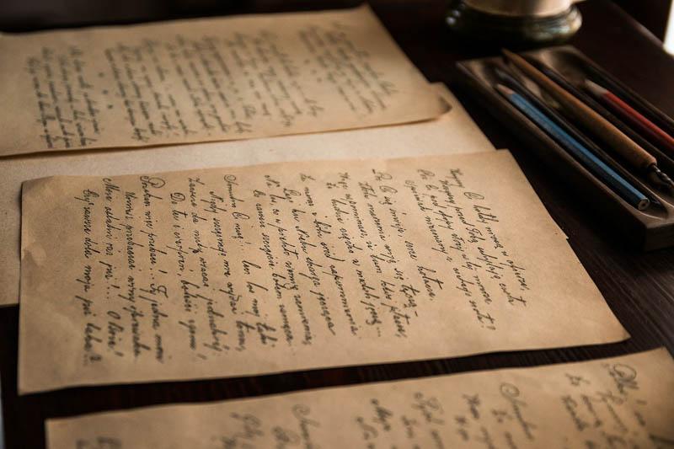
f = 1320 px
What's the end-to-end length of the old letter seen at <293, 269> (metres)? Just the number.

0.234

Based on this photo, what's the distance between the blue pencil seen at <577, 150> and the old letter seen at <293, 269> (metres)? Just the number.

0.156

Can you tell how far the blue pencil seen at <577, 150> is from the camera (metres)? Just the number.

0.622

How far should the jaws open to grab the blue pencil seen at <577, 150> (metres)? Just the number.

0.006

